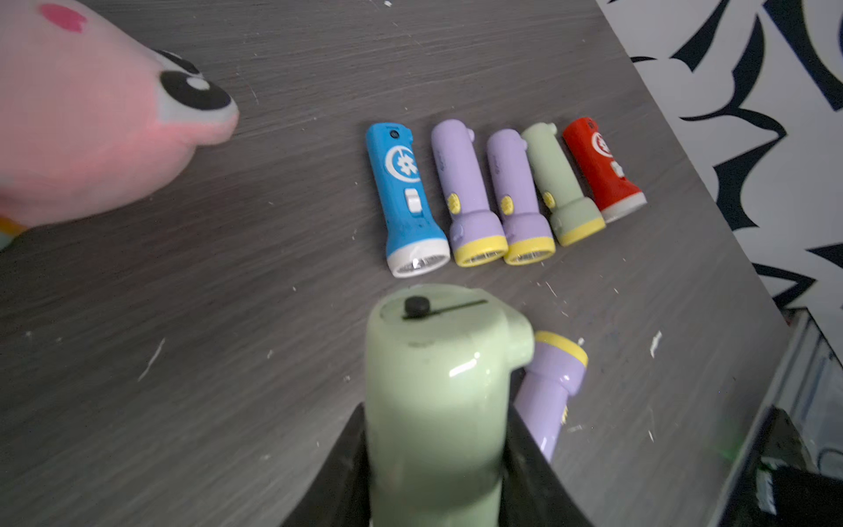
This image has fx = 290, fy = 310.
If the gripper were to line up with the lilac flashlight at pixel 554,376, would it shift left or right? right
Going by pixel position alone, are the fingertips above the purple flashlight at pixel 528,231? no
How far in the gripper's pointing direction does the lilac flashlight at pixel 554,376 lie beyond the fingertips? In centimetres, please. around 10.1 cm
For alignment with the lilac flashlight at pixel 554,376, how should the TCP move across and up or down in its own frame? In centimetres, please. right: 9.7 cm, then down: 9.5 cm
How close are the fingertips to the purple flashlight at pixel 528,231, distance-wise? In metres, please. around 0.190 m
